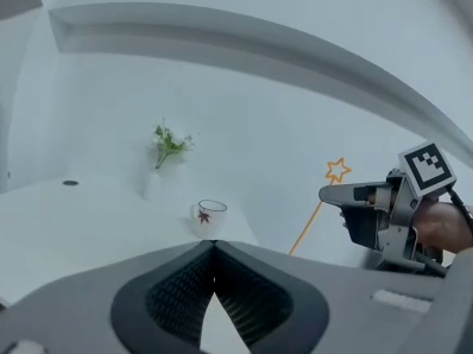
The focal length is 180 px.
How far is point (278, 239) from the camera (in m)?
0.746
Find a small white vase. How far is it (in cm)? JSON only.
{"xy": [152, 190], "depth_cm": 62.8}
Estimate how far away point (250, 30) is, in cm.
59.9
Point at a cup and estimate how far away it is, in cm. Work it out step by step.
Location: (207, 215)
Endpoints: (191, 219), (224, 219)
Span in pixels = 224 - 191 = 33 px
True span ≈ 8.6 cm
Depth = focal length * true span / span in pixels = 180 * 8.6 / 33 = 46.9 cm
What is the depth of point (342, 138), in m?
0.721
